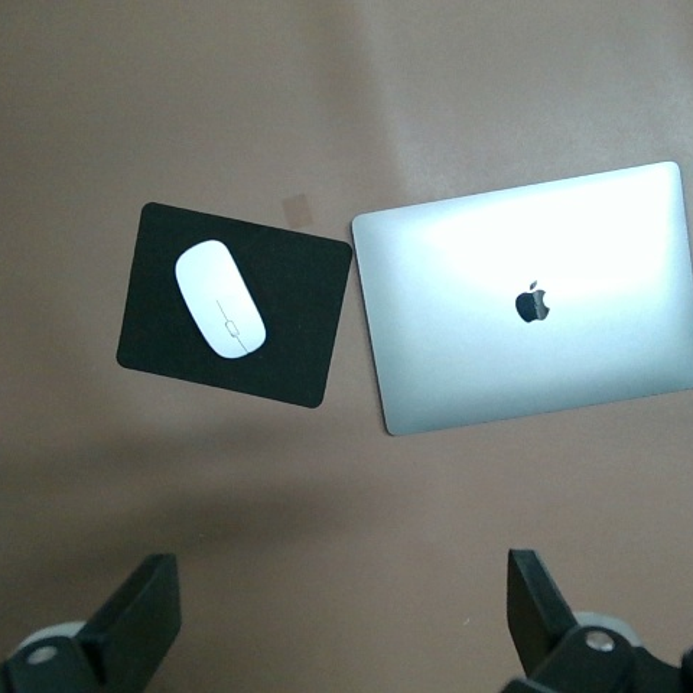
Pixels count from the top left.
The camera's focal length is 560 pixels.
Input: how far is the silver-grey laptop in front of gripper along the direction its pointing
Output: ~14.4 in
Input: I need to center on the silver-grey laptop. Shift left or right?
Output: Right
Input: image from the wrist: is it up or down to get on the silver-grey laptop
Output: Up
